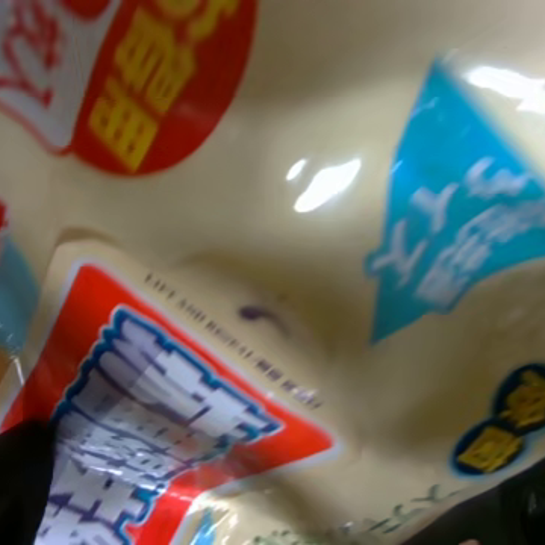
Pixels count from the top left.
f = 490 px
If I want the fingers aimed exactly at the snack bag located at (320, 295), how do I shift them without going forward (cm)? Roughly is fine.
1cm to the right and 4cm up, roughly.
Depth reading at the snack bag located at (320, 295) (cm)? Roughly is fine.
Roughly 8cm from the viewpoint.
